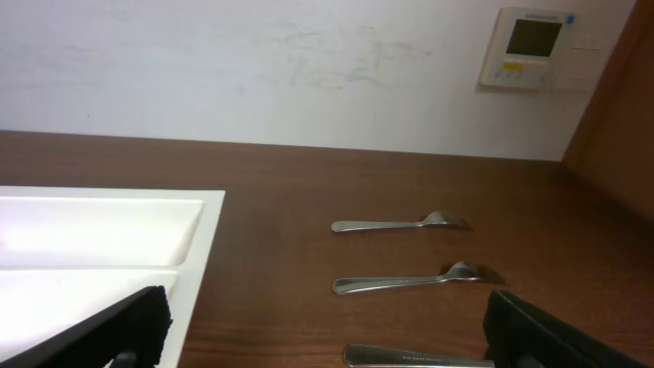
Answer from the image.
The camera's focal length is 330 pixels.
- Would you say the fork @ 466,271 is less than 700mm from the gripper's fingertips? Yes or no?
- yes
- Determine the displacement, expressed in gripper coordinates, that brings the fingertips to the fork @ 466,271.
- right by 154mm; down by 167mm; forward by 217mm
